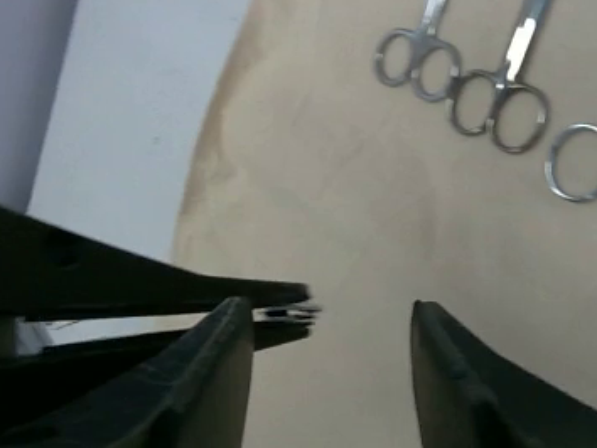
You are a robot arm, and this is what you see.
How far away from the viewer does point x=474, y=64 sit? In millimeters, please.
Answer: 294 mm
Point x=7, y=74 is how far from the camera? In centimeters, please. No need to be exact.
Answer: 63 cm
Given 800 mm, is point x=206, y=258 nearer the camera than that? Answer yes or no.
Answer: yes
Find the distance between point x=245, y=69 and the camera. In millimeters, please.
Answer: 413 mm
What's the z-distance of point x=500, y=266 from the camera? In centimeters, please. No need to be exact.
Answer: 28 cm
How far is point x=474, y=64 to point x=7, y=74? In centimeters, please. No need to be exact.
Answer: 49 cm
